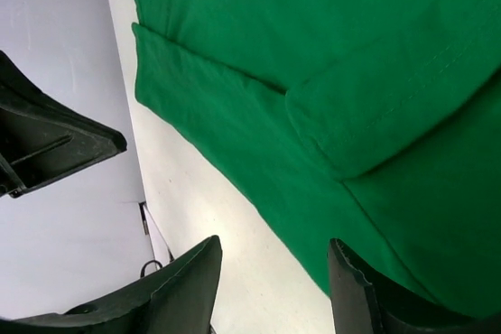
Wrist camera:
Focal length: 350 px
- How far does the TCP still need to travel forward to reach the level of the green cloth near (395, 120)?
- 3.5 cm
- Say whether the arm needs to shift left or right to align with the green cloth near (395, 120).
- Right
